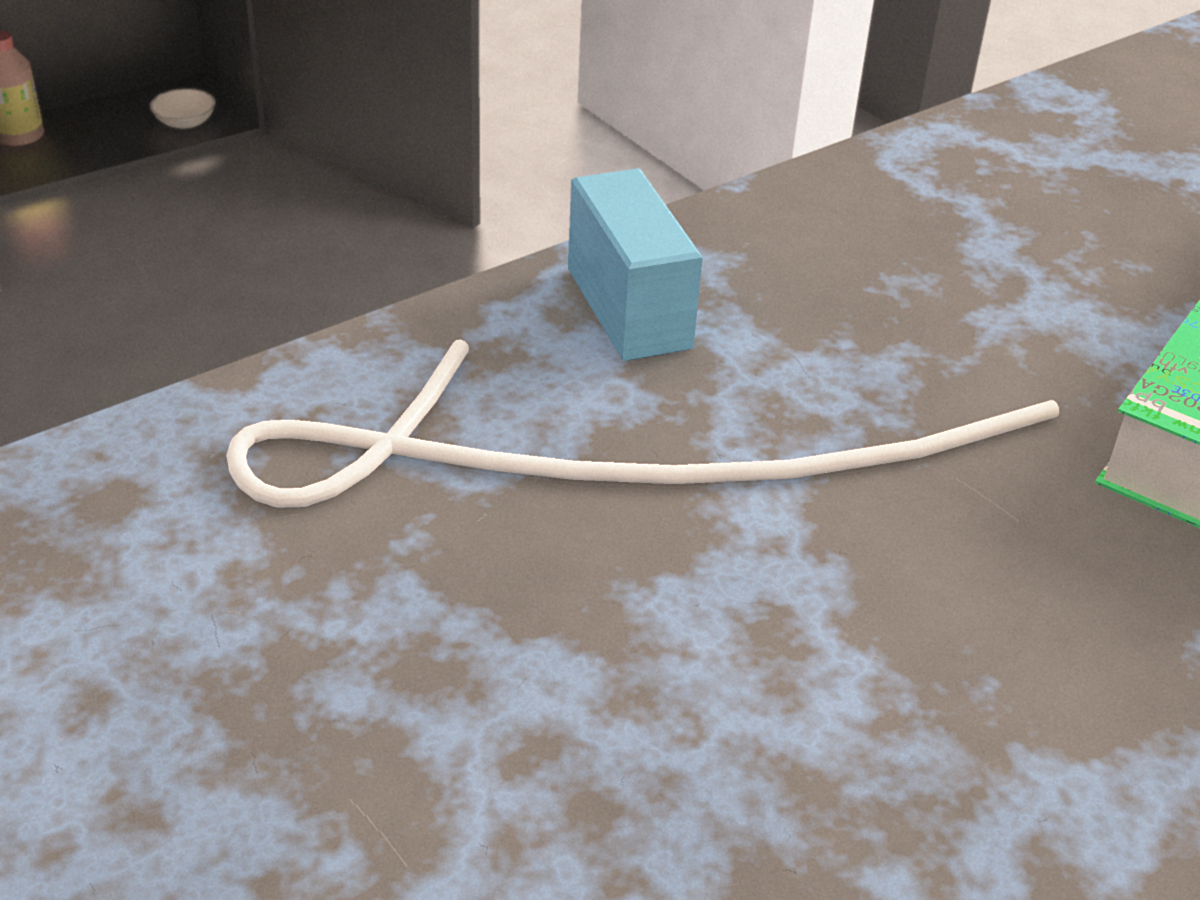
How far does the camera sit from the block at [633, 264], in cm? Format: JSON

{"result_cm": 42.8}

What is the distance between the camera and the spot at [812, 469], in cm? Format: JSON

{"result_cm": 41.2}

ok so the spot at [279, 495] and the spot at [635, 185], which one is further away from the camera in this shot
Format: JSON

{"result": "spot at [635, 185]"}

